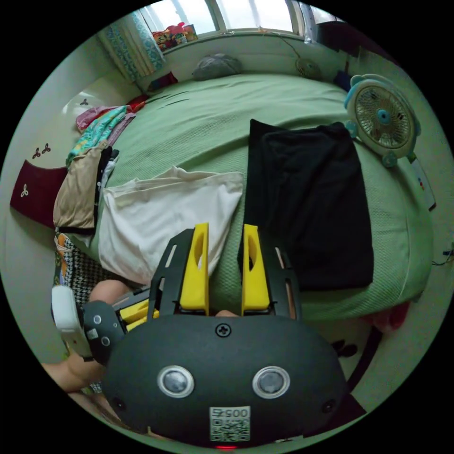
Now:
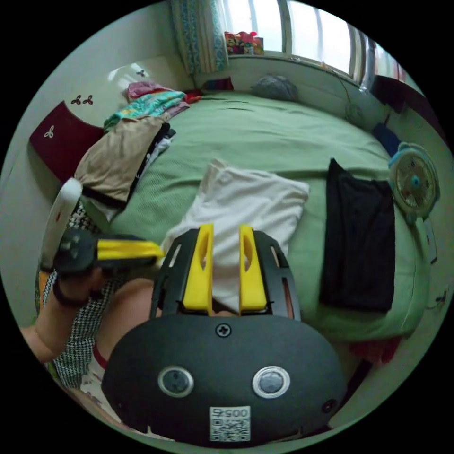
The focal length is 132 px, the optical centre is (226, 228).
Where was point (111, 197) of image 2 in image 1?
[83, 228]
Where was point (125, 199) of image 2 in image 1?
[92, 226]
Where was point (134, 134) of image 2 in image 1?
[83, 170]
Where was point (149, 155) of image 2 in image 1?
[99, 183]
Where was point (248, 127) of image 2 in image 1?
[178, 120]
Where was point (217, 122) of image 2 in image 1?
[154, 125]
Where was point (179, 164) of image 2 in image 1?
[122, 182]
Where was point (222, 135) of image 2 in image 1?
[154, 139]
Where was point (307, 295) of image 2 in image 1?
[229, 278]
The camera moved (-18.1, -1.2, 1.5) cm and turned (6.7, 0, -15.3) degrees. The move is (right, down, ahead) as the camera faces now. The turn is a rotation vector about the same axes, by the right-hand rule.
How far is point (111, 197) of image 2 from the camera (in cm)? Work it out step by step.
Match in image 1: (83, 228)
Lens distortion: too large to triangulate
Estimated depth ~ 32.8 cm
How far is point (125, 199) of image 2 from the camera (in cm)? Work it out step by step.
Match in image 1: (92, 226)
Lens distortion: too large to triangulate
Estimated depth ~ 35.2 cm
